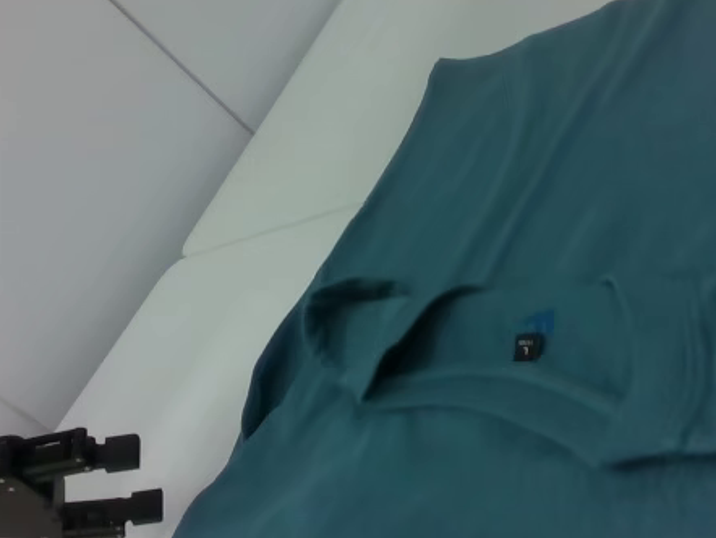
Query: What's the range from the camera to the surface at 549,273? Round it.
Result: 48 cm
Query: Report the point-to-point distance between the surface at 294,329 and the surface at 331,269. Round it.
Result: 5 cm
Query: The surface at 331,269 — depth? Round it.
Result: 67 cm
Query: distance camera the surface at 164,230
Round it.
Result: 104 cm
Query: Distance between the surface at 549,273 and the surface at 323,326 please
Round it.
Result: 18 cm
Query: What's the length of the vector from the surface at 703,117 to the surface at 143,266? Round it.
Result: 66 cm
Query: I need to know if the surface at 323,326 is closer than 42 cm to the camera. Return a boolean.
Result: false
